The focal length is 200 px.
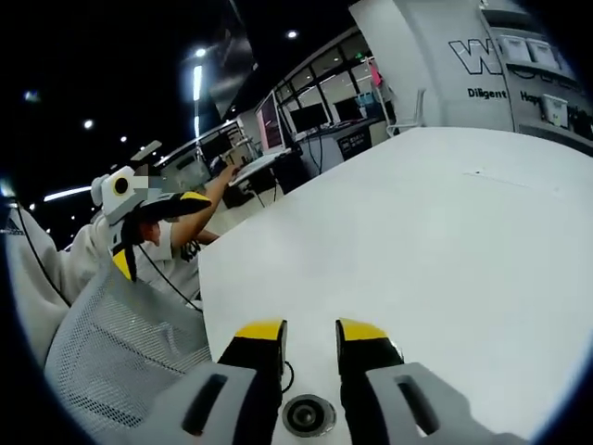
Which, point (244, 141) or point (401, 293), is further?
point (244, 141)

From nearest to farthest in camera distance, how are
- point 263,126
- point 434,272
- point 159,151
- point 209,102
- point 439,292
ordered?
point 439,292 → point 434,272 → point 263,126 → point 209,102 → point 159,151

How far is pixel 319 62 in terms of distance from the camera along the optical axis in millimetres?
2983

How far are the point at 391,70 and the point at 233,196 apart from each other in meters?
3.403

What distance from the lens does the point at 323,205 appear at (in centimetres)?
44.6

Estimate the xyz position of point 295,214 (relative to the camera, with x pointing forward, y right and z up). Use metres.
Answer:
(0.463, -0.025, 0.032)

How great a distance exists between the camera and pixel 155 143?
340.2 centimetres

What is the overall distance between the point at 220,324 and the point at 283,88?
17.804 feet

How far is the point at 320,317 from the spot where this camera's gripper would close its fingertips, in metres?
0.088

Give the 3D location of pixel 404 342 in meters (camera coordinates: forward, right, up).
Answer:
(0.140, 0.089, -0.104)

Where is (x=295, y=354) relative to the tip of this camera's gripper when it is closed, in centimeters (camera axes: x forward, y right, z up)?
(4.7, -1.5, -6.9)

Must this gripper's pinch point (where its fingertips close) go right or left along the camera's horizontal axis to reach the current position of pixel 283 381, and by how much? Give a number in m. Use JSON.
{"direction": "left", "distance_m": 0.025}

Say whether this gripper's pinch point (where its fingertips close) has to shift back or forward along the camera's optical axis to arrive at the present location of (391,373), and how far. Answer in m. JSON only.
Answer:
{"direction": "back", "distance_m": 0.072}

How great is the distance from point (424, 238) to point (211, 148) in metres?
3.773

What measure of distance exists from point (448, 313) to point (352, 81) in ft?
12.901

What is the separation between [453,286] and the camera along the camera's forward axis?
15.8 centimetres

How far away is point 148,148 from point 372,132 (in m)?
4.914

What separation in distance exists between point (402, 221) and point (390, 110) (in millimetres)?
2473

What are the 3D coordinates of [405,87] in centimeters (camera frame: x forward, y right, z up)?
(158.3, 112.6, 158.6)

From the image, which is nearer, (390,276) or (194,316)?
(390,276)

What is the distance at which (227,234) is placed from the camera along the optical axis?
0.533 metres

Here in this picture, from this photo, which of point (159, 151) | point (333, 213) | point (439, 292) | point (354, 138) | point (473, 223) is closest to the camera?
point (439, 292)

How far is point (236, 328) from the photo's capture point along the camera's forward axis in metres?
0.228

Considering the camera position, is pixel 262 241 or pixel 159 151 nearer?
pixel 262 241

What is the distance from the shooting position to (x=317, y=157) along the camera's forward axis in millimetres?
2171

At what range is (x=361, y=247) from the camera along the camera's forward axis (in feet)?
0.907

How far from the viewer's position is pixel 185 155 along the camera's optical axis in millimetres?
4296
